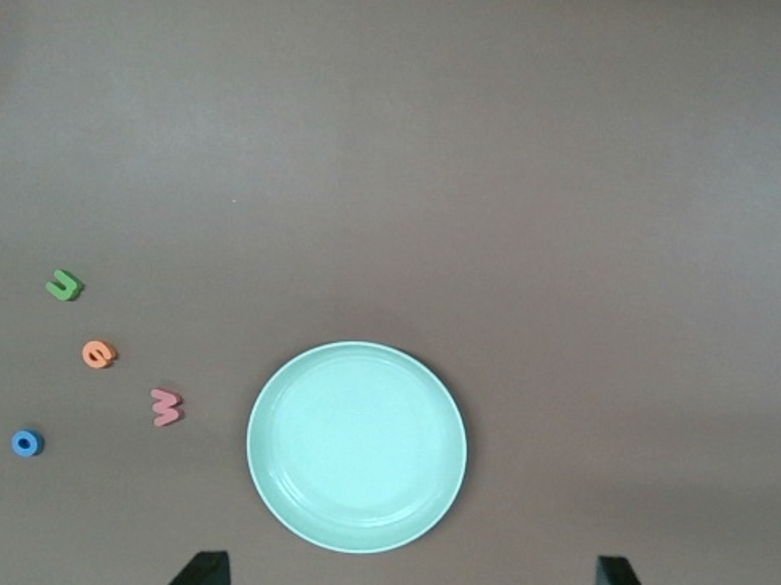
In the pointing direction, the distance still to close between the jaws and the green plate at (358, 447) is 16.1 in.
The arm's lateral step to align the jaws with the green plate at (358, 447) is 3.1 in left.
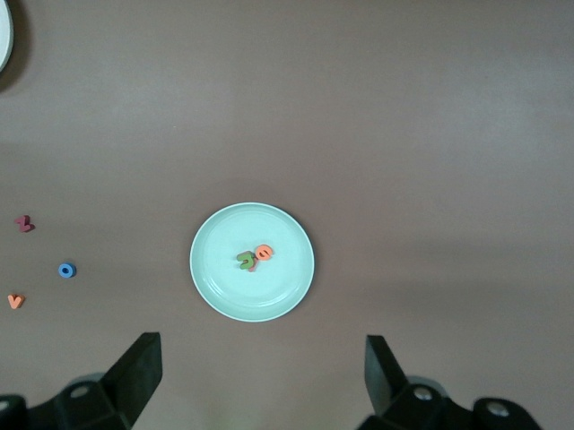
In the pointing direction, the distance still to close between the jaws and the green plate at (216, 268) is 16.1 in.
The arm's lateral step to align the jaws with the green plate at (216, 268) is 4.2 in left.
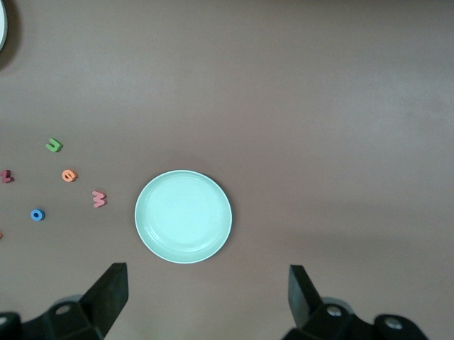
In the pointing direction, the distance still to close between the jaws and the green plate at (184, 216) is 16.1 in.
The arm's lateral step to align the jaws with the green plate at (184, 216) is 3.1 in left.
